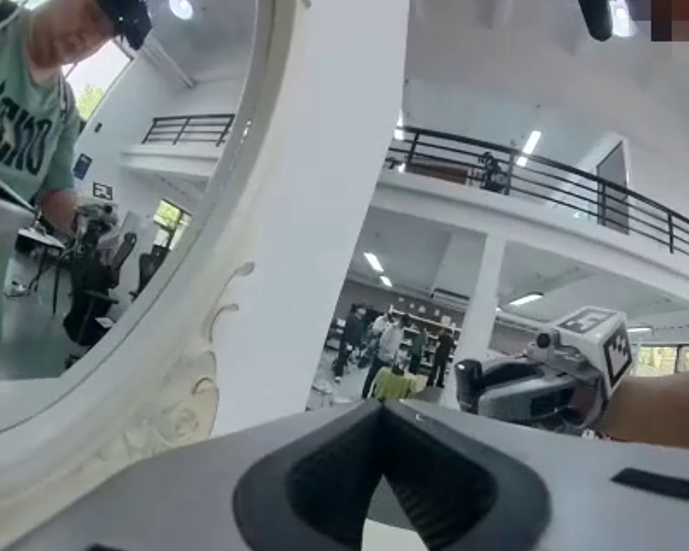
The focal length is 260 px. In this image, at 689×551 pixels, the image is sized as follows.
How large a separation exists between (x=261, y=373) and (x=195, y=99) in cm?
556.5

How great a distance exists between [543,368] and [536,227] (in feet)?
9.567

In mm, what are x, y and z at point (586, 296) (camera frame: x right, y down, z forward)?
(3664, 328, 2994)

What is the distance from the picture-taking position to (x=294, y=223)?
1.498ft

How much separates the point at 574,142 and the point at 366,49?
199.52 inches

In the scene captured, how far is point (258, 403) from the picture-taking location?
0.501 metres

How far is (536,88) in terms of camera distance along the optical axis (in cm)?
290.6

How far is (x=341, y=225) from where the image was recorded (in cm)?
72.7

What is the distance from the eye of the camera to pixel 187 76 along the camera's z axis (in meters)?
4.049

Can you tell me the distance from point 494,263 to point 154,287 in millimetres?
2754

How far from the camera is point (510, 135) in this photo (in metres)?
3.692

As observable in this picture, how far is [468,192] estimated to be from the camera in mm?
2578

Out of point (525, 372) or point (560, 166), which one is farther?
point (560, 166)

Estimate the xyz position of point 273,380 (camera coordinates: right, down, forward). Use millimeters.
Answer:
(-162, 235, 560)

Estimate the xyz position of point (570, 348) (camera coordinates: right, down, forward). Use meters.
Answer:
(0.229, 0.076, 0.204)

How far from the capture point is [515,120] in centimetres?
345.8

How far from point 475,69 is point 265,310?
4.821 meters

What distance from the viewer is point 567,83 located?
2.577m

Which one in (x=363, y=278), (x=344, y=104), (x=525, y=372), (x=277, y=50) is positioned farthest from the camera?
(x=363, y=278)

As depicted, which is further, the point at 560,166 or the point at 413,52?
the point at 413,52

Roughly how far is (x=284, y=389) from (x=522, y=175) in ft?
11.774

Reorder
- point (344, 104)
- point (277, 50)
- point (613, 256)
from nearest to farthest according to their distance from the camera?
point (277, 50) < point (344, 104) < point (613, 256)
